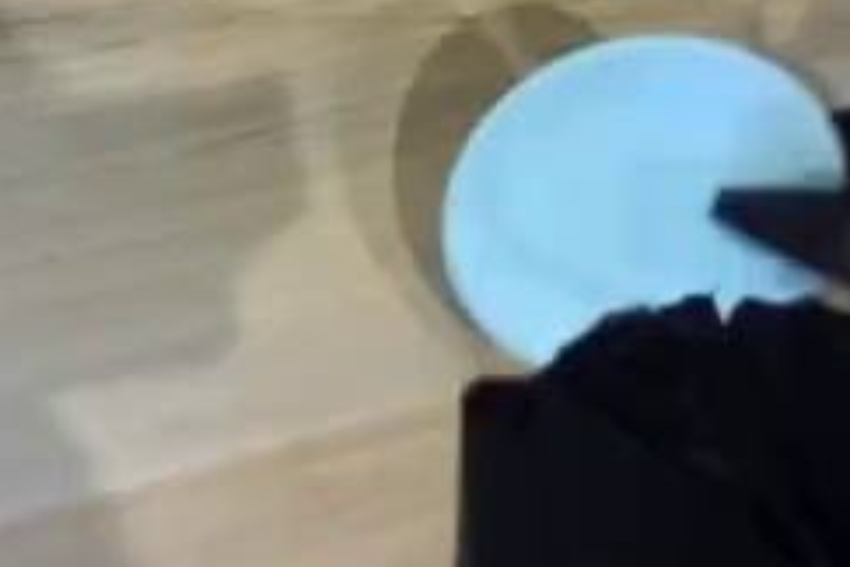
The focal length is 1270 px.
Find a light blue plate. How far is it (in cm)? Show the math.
Location: (662, 117)
Edge pixels: (441, 236), (834, 136)
Size in pixels = sqrt((834 - 441)^2 + (236 - 136)^2) = 406 px
True size ≈ 11.5 cm
Distance from the camera = focal length * true size / size in pixels = 1270 * 11.5 / 406 = 36.0 cm
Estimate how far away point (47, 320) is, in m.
0.337
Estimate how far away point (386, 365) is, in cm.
39.4
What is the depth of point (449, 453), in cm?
41.1
